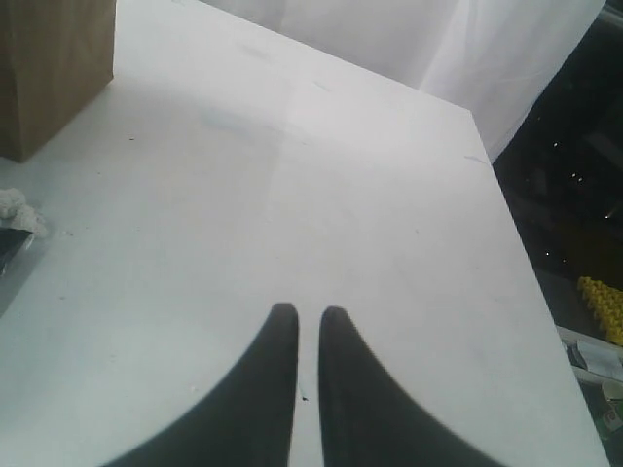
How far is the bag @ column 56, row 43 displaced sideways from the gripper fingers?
About 16.7 centimetres left, I think.
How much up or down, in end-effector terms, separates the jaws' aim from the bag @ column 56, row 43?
Just 6.6 centimetres up.
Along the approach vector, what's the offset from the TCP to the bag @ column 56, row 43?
Still 24.5 centimetres.
